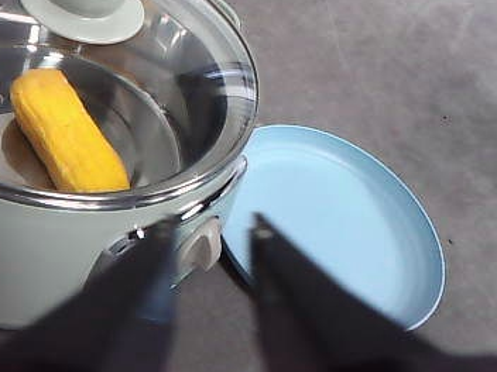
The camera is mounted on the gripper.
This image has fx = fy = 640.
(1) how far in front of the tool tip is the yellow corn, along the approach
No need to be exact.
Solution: 252 mm
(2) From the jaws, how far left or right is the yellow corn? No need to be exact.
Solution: 85 mm to the left
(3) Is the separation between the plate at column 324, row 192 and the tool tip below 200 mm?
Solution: no
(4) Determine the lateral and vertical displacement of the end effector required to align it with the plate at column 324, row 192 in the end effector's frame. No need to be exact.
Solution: 95 mm to the right, 192 mm down
